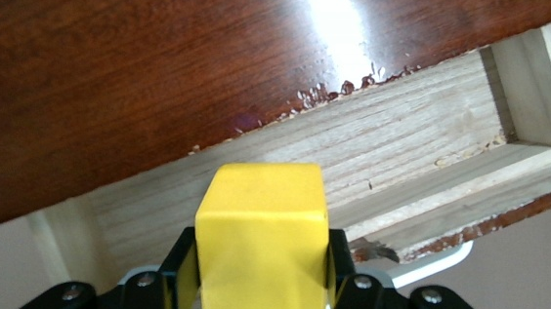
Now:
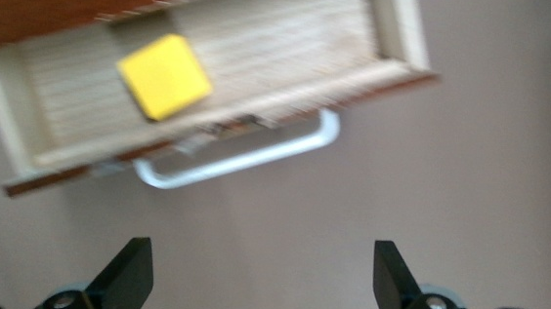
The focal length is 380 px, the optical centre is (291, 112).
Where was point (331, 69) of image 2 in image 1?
[452, 160]
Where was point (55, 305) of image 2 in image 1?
on the gripper
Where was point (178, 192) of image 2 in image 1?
hidden
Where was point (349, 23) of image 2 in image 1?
[468, 101]
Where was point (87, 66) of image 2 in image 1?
[155, 185]
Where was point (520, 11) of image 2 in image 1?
out of view
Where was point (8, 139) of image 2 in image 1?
hidden
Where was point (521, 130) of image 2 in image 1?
out of view
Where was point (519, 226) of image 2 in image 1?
out of view
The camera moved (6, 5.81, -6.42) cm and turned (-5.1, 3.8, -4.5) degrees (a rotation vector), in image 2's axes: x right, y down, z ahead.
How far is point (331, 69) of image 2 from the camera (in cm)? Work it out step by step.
In image 1: (452, 160)
Lens distortion: small
Without the rotation = (452, 160) rotated by (5.1, -3.8, 4.5) degrees = (419, 136)
Shift in x = 419 − 331 = 88 px
Pixels from centre = 419 − 291 = 128 px
Depth = (focal length × move right − pixels from centre × move ahead) / shift = (380 × 6 − 128 × (-6.42)) / 88 = (2280 − (-821.76)) / 88 = 3101.76 / 88 = 35.2 cm
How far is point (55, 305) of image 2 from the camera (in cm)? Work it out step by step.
In image 1: it moves with the camera, so can't triangulate
Estimated depth ≈ 10.2 cm
